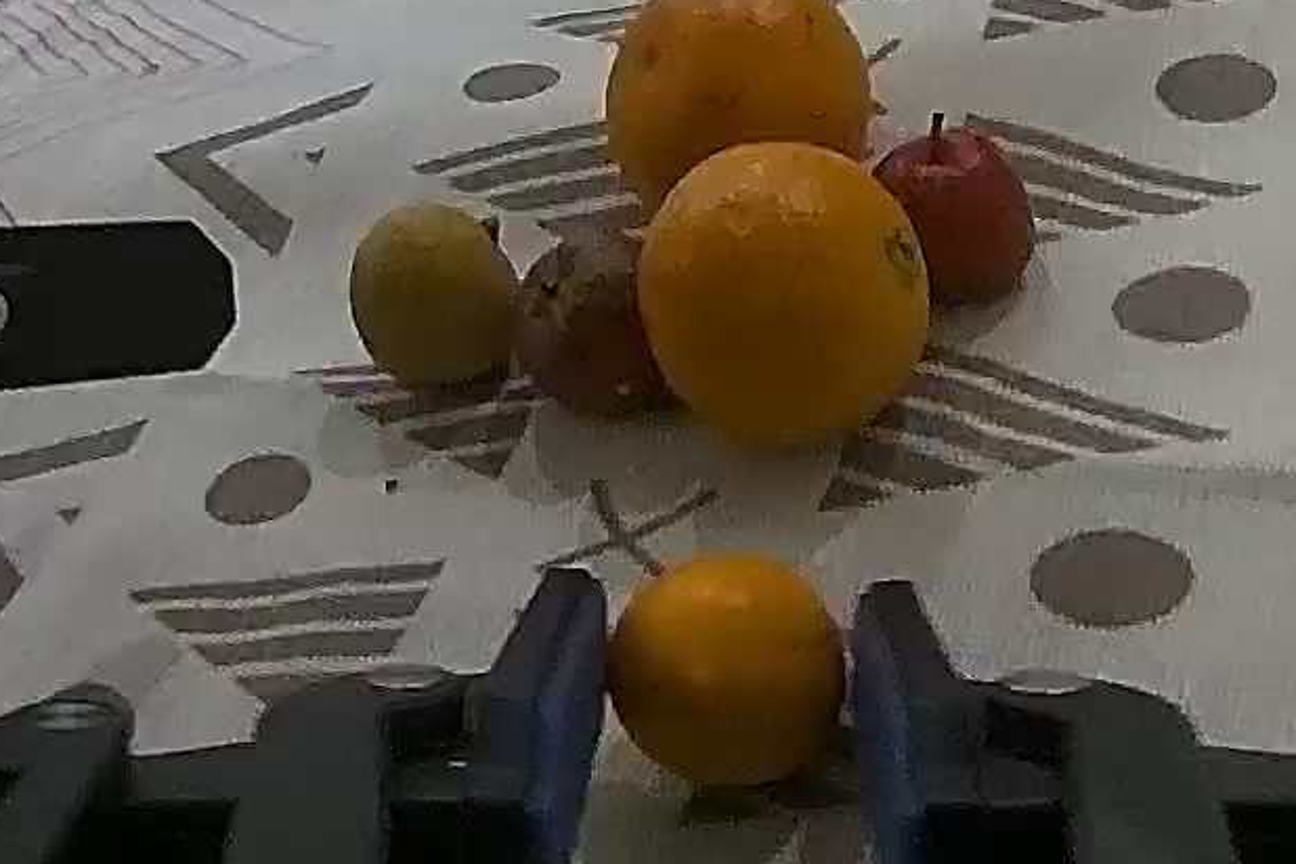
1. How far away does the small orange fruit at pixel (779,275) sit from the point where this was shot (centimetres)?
Its depth is about 19.0 cm.
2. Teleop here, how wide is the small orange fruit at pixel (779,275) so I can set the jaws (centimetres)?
Looks like 3.6 cm.
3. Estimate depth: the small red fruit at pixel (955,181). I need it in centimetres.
I'd say 21.6 cm.
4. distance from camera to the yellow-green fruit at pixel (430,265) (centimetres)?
Around 22.7 cm.
